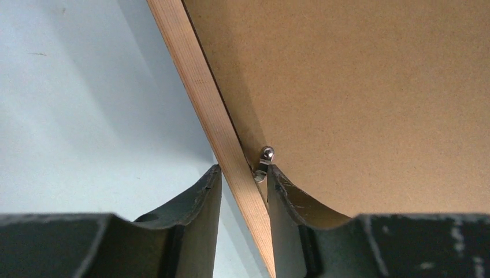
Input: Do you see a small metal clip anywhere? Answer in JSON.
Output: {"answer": true}
